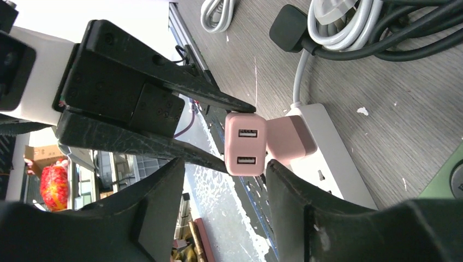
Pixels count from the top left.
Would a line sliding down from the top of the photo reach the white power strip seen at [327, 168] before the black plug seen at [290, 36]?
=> No.
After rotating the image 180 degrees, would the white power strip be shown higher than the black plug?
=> Yes.
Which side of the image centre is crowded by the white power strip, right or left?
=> Right.
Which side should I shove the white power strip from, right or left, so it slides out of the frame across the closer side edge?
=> Left.
